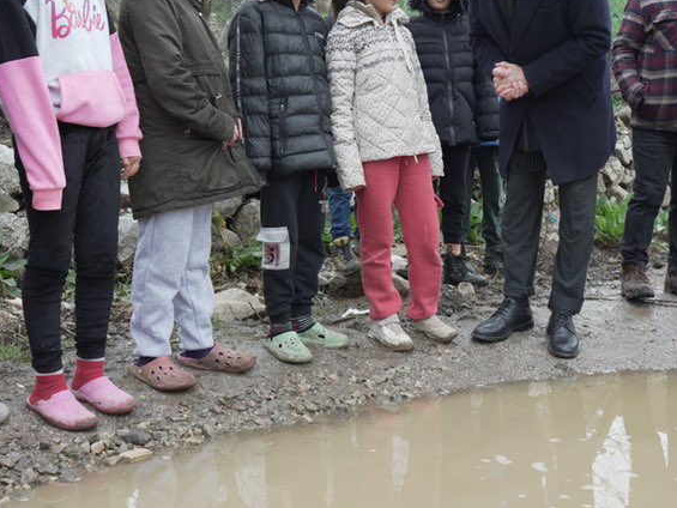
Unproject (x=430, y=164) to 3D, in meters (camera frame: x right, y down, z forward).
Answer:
(0.46, -0.44, 4.62)

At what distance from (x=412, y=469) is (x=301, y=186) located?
158 centimetres

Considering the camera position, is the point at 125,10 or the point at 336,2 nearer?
the point at 125,10

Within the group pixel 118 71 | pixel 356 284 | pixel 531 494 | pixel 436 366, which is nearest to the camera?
pixel 531 494

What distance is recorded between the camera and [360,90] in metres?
4.42

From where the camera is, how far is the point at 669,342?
4.72 m

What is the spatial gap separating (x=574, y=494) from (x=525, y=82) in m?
2.05

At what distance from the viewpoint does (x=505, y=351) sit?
180 inches

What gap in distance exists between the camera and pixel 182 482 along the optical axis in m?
3.23

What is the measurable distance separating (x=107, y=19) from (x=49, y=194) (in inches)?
28.7

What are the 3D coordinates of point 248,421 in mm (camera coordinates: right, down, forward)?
(-349, 651, 3734)

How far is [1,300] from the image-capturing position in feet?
15.4

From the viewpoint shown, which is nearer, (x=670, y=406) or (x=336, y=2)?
(x=670, y=406)

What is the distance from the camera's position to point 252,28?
411cm

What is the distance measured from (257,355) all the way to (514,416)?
1.25 metres

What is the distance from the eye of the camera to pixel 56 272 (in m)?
3.50

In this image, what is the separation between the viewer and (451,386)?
4151 mm

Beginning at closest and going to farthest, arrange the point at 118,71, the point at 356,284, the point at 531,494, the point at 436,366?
the point at 531,494 < the point at 118,71 < the point at 436,366 < the point at 356,284

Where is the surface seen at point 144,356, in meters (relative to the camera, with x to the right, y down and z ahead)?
(-0.80, 0.42, 3.97)

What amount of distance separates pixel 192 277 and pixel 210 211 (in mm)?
295

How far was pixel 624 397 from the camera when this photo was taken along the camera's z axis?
4.02m

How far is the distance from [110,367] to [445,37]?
104 inches
